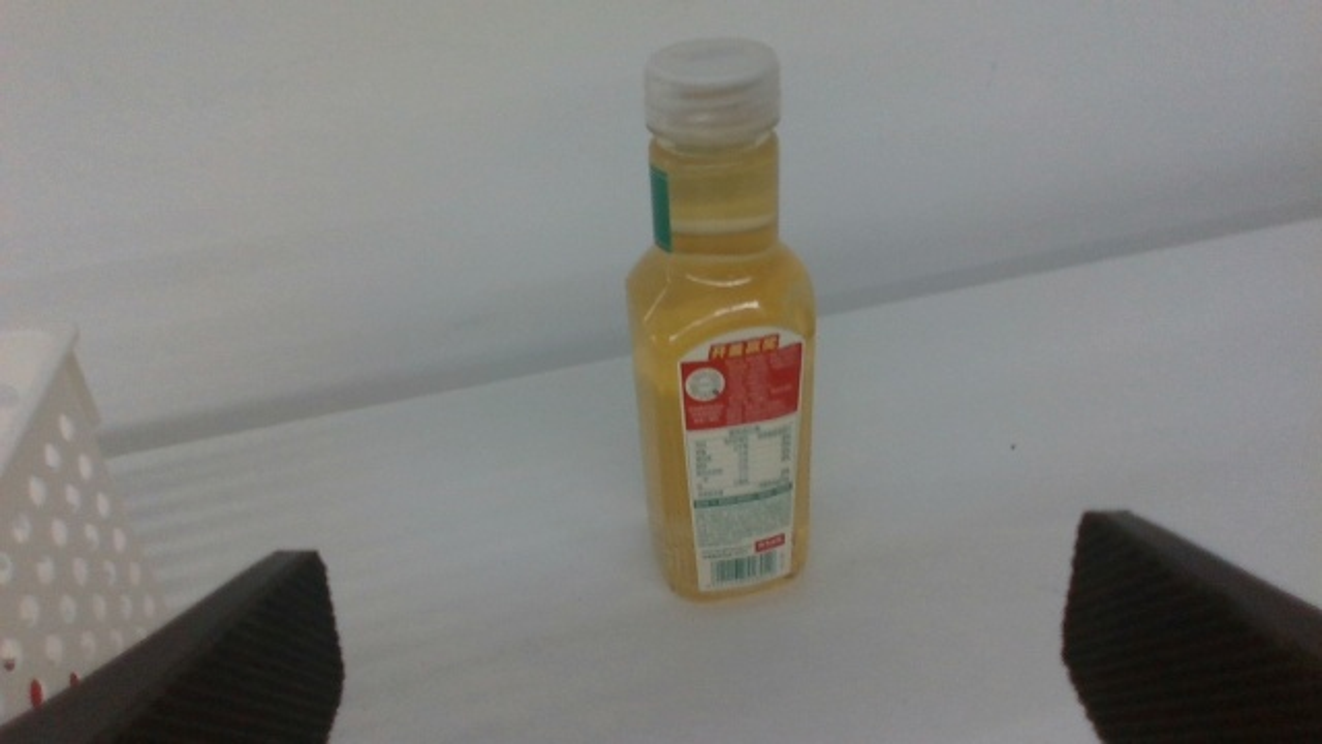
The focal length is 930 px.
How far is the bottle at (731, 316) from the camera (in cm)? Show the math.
Physical size: about 6.1 cm
Endpoints: (630, 326), (815, 308)
Size in the image = sqrt((815 - 630)^2 + (326 - 308)^2) = 186 px
Distance = focal length * physical size / size in the image = 930 * 6.1 / 186 = 30.5 cm
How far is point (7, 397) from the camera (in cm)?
29.6
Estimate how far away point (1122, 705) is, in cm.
10.7
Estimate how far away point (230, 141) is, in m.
0.44
